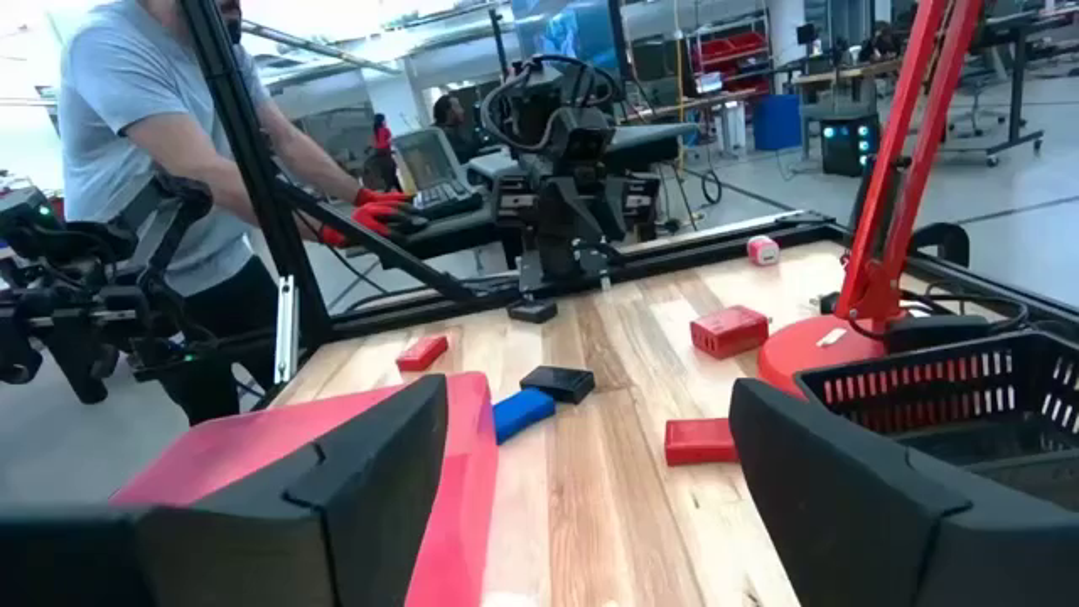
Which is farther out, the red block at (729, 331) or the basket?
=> red block
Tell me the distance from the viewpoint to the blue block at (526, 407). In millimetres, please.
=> 467
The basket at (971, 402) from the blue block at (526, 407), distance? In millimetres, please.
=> 313
